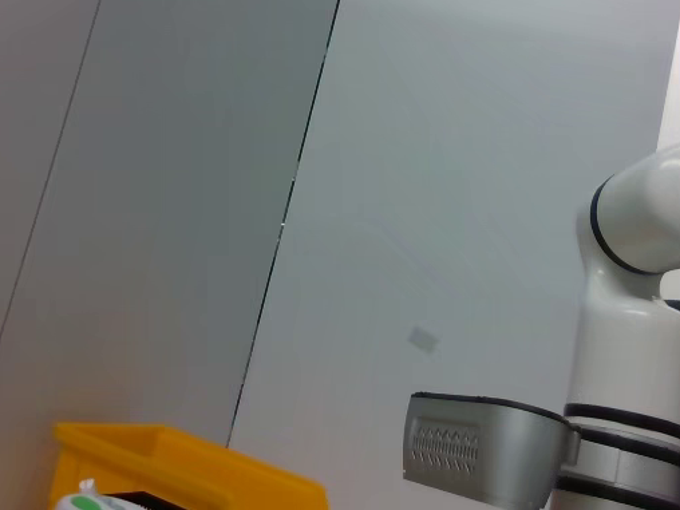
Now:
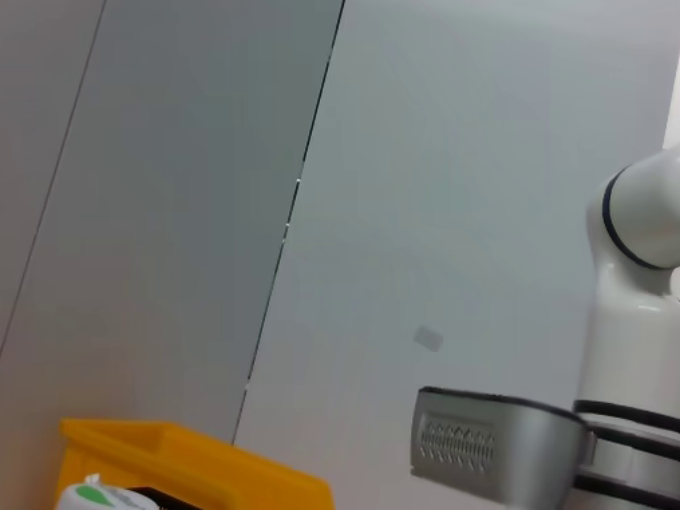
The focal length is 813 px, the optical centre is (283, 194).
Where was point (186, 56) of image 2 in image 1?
[181, 58]
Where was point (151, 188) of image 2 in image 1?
[146, 190]
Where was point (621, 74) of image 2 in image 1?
[616, 75]
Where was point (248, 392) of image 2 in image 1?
[243, 394]
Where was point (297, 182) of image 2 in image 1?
[292, 182]
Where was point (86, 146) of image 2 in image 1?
[80, 149]
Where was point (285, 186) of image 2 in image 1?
[280, 186]
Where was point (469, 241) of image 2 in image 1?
[463, 242]
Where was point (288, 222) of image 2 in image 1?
[283, 222]
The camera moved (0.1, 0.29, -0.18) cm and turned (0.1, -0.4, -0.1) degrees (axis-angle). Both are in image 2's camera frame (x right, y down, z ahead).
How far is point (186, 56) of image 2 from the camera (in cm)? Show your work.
Match in image 1: (181, 58)
Lens distortion: small
Without the rotation = (181, 58) rotated by (-0.1, 0.4, 0.1) degrees = (187, 59)
Shift in y = 59 - 56 = 3 px, too small to triangulate
Estimated depth: about 77.5 cm
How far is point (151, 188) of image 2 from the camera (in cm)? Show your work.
Match in image 1: (146, 190)
Lens distortion: small
Without the rotation = (146, 190) rotated by (-0.1, 0.4, 0.1) degrees = (152, 191)
Shift in y = 191 - 188 = 3 px, too small to triangulate
Estimated depth: about 75.9 cm
